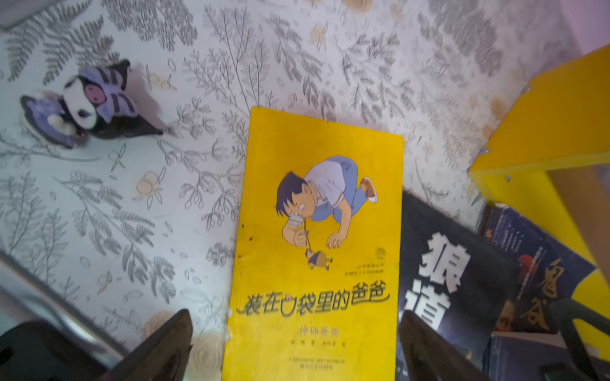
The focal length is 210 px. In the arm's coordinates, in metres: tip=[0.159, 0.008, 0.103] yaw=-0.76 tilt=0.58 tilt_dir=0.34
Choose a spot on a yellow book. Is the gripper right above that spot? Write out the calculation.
Yellow book: pixel (317, 251)
Where the gripper would land: (264, 271)
Offset right in the image: about 0.046 m
Offset up in the image: about 0.014 m
Image right, in the arm's axes = (cos(yaw), sin(yaw)) = (cos(-0.76), sin(-0.76)) = (0.725, -0.689)
Image up, in the arm's axes = (-sin(yaw), cos(yaw)) = (0.689, 0.725)
Move = offset right * image right + offset up * image up = 0.046 * (0.725, -0.689) + 0.014 * (0.689, 0.725) = (0.043, -0.022) m
Target = tip + move = (0.159, 0.008) + (0.043, -0.022) = (0.202, -0.014) m
Distance to move = sqrt(0.043^2 + (-0.022)^2) = 0.048 m
Lined up (within 0.02 m)? 0.048 >= 0.02, so no
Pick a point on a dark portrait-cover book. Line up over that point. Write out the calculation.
Dark portrait-cover book: pixel (541, 274)
Where the gripper would land: (264, 271)
Offset right in the image: about 0.350 m
Offset up in the image: about -0.027 m
Image right, in the arm's axes = (cos(yaw), sin(yaw)) = (cos(-0.76), sin(-0.76)) = (0.725, -0.689)
Image up, in the arm's axes = (-sin(yaw), cos(yaw)) = (0.689, 0.725)
Move = offset right * image right + offset up * image up = 0.350 * (0.725, -0.689) + (-0.027) * (0.689, 0.725) = (0.235, -0.261) m
Target = tip + move = (0.159, 0.008) + (0.235, -0.261) = (0.394, -0.253) m
Distance to move = sqrt(0.235^2 + (-0.261)^2) = 0.351 m
Lined up before the move (within 0.02 m)? 0.351 >= 0.02, so no
